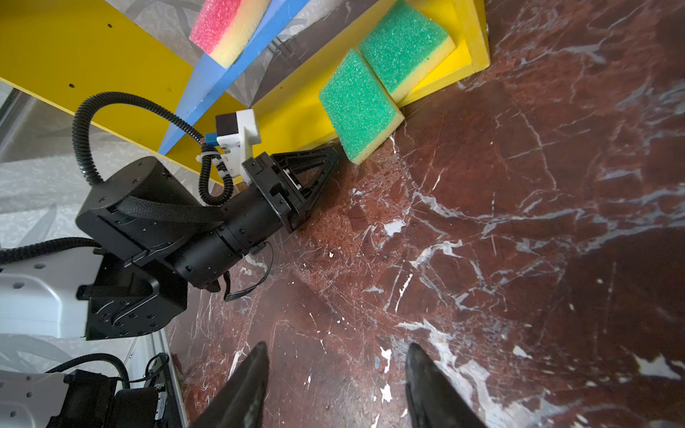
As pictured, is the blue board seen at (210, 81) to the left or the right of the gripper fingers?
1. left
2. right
1

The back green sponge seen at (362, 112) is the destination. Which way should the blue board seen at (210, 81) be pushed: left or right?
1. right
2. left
1

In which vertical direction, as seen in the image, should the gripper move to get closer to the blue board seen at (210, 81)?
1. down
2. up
2

